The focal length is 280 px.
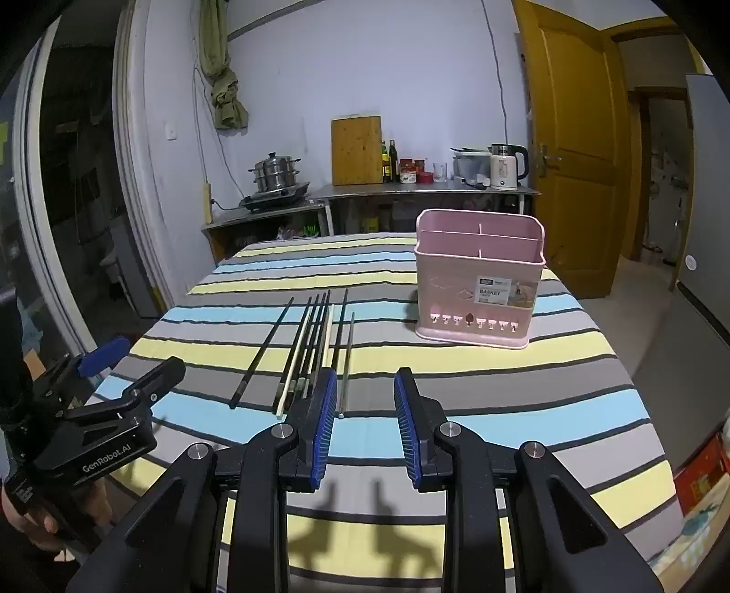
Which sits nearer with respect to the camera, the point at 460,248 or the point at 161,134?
the point at 460,248

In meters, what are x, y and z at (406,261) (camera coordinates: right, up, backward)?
(0.086, 0.088, -0.546)

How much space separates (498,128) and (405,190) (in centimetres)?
88.7

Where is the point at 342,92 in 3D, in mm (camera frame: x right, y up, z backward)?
(-125, 1328, -1372)

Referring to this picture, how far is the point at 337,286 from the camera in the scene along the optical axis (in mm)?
486

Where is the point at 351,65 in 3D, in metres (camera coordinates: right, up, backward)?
(-0.074, 1.494, -1.270)

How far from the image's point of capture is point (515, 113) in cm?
128.8

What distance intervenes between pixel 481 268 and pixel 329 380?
22.4 centimetres

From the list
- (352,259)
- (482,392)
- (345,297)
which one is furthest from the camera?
(352,259)

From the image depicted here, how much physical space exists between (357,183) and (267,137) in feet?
2.31

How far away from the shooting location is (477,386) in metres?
0.26

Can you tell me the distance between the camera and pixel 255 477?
0.190 ft

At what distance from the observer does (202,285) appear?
1.867 feet

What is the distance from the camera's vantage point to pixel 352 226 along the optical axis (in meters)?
1.66

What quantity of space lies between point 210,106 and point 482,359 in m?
1.96

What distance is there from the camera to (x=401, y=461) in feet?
0.67

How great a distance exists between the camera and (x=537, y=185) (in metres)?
1.21

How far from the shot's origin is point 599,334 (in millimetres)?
278

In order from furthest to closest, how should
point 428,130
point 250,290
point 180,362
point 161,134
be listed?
point 428,130 > point 161,134 > point 250,290 > point 180,362

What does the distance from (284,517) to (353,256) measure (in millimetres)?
568

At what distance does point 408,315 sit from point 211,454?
1.118ft

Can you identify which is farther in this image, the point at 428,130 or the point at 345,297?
the point at 428,130
